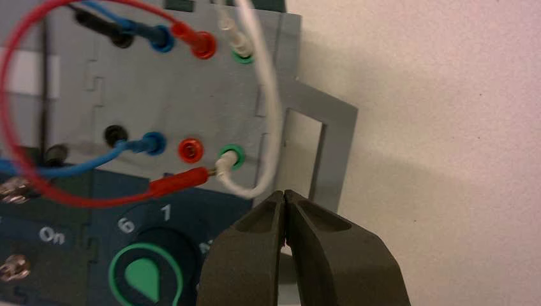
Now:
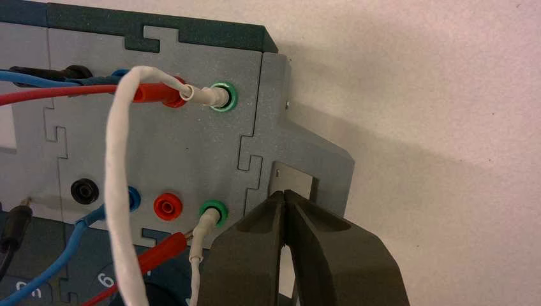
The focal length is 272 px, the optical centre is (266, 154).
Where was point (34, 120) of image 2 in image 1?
[78, 71]
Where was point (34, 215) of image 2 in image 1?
[67, 159]
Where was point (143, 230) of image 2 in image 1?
[165, 174]
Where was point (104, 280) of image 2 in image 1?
[124, 225]
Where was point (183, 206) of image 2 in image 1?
[204, 149]
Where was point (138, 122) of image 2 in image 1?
[170, 73]
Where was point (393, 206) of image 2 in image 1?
[389, 171]
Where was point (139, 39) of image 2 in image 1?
[177, 0]
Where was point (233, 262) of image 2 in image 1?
on the gripper
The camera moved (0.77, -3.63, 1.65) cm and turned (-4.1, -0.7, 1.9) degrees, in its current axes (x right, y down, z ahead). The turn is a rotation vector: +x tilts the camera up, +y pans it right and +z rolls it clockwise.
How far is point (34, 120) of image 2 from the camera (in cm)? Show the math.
In image 1: (78, 71)
Lens distortion: small
Without the rotation = (78, 71) rotated by (4.1, 0.7, -1.9) degrees = (75, 56)
Disparity in y = 56 - 120 = -64 px
Pixels from centre = 56 - 154 = -98 px
Depth = (focal length × move down - pixels from centre × move ahead) / disparity = (272 × (-3.63) - (-98) × 1.65) / (-64) = (-987.36 - (-161.7)) / (-64) = -825.66 / (-64) = 12.9 cm
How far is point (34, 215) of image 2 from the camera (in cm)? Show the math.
In image 1: (67, 159)
Lens distortion: small
Without the rotation = (67, 159) rotated by (4.1, 0.7, -1.9) degrees = (72, 146)
Disparity in y = 146 - 215 = -69 px
Pixels from centre = 146 - 154 = -8 px
Depth = (focal length × move down - pixels from centre × move ahead) / disparity = (272 × (-3.63) - (-8) × 1.65) / (-69) = (-987.36 - (-13.2)) / (-69) = -974.16 / (-69) = 14.1 cm
